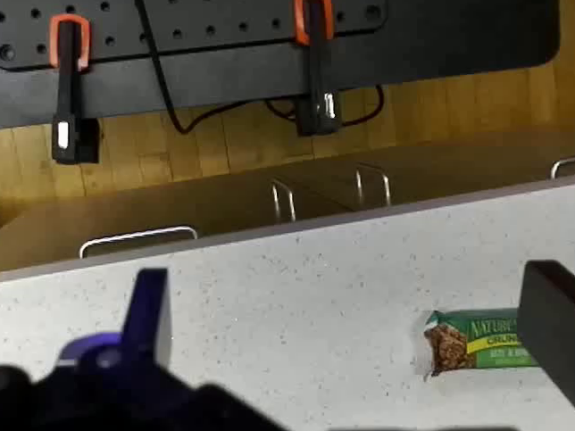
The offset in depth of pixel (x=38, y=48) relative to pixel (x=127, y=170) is -835 mm.
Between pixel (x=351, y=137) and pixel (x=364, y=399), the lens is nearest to pixel (x=364, y=399).
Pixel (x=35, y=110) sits 483 mm from the camera.
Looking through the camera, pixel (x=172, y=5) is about 483 mm away.
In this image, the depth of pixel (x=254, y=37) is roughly 501 mm.
